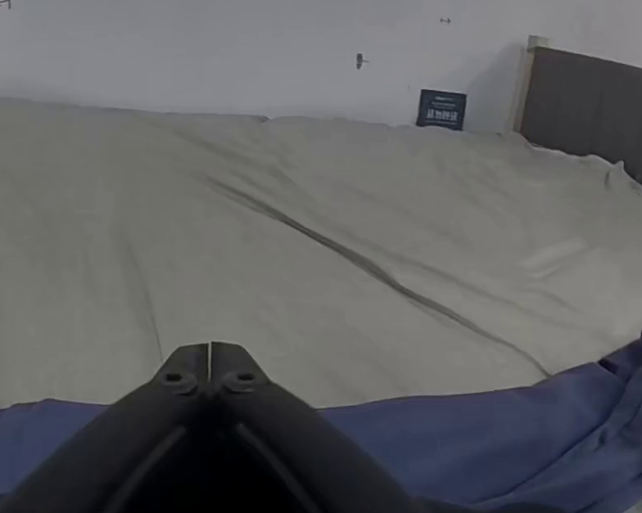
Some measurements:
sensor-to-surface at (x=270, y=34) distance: 111.2 centimeters
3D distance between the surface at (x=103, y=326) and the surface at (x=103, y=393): 7.5 centimeters
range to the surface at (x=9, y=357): 30.0 centimeters
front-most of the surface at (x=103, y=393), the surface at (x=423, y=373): The surface at (x=103, y=393)
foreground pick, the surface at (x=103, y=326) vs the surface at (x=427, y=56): The surface at (x=103, y=326)
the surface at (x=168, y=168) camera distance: 68.8 centimeters
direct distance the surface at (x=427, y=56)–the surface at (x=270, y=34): 49.0 centimeters
